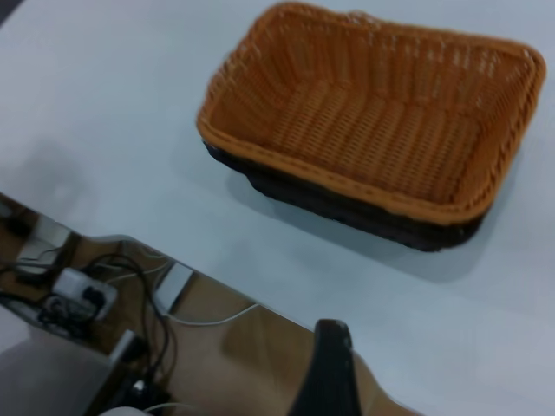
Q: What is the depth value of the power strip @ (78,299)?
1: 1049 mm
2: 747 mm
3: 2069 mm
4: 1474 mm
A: 4
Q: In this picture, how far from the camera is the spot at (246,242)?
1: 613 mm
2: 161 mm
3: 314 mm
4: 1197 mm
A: 1
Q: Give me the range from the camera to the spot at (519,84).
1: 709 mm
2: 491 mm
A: 2
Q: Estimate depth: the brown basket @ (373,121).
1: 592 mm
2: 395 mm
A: 1
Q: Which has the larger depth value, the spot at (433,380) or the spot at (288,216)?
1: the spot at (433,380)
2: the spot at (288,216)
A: 2
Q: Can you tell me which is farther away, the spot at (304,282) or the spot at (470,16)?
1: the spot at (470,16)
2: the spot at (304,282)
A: 1
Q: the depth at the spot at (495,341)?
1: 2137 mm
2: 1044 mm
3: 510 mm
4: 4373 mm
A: 3
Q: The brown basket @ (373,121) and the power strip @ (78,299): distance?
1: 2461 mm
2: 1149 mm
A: 2
